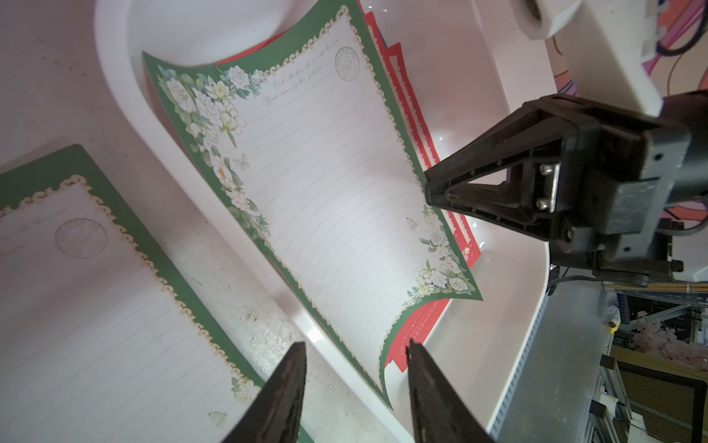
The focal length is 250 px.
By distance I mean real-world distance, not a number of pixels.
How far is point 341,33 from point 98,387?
0.899 ft

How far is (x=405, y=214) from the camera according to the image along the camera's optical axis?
0.826 ft

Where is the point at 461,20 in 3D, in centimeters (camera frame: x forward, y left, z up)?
(21.5, -9.2, 16.1)

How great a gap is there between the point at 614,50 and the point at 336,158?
0.549ft

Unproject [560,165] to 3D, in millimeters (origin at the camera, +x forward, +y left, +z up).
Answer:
(131, -109, 26)

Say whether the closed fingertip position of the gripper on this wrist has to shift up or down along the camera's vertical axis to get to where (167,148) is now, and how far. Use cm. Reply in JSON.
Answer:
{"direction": "up", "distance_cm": 7.5}

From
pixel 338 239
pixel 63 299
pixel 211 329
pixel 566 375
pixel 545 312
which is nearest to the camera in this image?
pixel 63 299

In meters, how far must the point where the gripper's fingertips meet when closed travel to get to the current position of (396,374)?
0.18

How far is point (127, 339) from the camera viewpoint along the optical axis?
0.14m

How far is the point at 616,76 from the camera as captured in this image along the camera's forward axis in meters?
0.12

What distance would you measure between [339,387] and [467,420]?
18.2 cm

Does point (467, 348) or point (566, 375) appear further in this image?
point (566, 375)

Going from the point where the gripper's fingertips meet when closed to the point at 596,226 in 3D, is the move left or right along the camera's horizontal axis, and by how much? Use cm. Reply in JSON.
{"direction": "right", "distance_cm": 12.7}

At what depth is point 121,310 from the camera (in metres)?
0.14

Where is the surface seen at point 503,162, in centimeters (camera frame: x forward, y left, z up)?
(14.9, -8.9, 3.1)

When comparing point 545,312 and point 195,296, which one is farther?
point 545,312

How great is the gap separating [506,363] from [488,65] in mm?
262

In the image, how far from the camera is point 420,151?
26.7 cm

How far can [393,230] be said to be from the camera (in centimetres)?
24.2

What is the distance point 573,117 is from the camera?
12.9cm

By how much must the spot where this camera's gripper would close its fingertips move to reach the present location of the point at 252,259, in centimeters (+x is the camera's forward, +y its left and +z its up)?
(1.5, 4.6, 3.3)

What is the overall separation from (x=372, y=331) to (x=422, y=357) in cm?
15.6

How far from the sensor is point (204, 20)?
0.13 metres

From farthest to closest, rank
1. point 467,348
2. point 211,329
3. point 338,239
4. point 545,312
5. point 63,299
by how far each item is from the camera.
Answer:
point 545,312 > point 467,348 > point 338,239 > point 211,329 > point 63,299

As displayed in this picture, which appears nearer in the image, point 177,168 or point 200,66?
point 177,168

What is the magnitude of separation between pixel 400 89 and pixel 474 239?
19.1 cm

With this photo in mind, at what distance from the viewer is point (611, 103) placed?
0.13 metres
